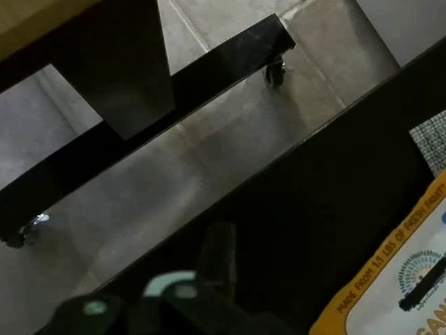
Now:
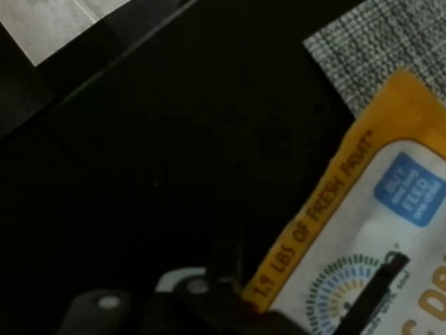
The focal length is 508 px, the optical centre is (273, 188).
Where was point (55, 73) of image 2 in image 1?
[174, 90]
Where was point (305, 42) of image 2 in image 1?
[410, 131]
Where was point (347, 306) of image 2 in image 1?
[420, 277]
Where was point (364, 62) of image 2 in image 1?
[442, 144]
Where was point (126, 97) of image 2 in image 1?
[314, 155]
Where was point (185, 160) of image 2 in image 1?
[341, 191]
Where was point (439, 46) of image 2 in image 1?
out of view
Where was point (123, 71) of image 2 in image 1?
[314, 141]
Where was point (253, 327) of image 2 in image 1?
on the gripper
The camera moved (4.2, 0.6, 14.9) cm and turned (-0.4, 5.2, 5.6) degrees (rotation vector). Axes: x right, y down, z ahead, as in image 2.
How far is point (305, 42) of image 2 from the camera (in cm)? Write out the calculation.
In image 1: (410, 131)
Lens distortion: small
With the camera's turn undone = (410, 131) rotated by (0.4, -5.2, -5.6) degrees = (356, 118)
Parallax in y = 118 − 42 = 76 px
Pixels from centre = 118 − 188 = -70 px
Depth = (focal length × move down − pixels from centre × move ahead) ÷ parallax = (508 × 0.6 − (-70) × 14.9) ÷ 76 = (304.8 − (-1043)) ÷ 76 = 1347.8 ÷ 76 = 17.7 cm
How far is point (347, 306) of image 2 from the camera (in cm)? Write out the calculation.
In image 1: (420, 277)
Lens distortion: small
With the camera's turn undone = (420, 277) rotated by (0.4, -5.2, -5.6) degrees = (379, 259)
Parallax in y = 259 − 306 = -47 px
Pixels from centre = 259 − 188 = 71 px
Depth = (focal length × move down − pixels from centre × move ahead) ÷ parallax = (508 × 0.6 − 71 × 14.9) ÷ (-47) = (304.8 − 1057.9) ÷ (-47) = -753.1 ÷ (-47) = 16.0 cm
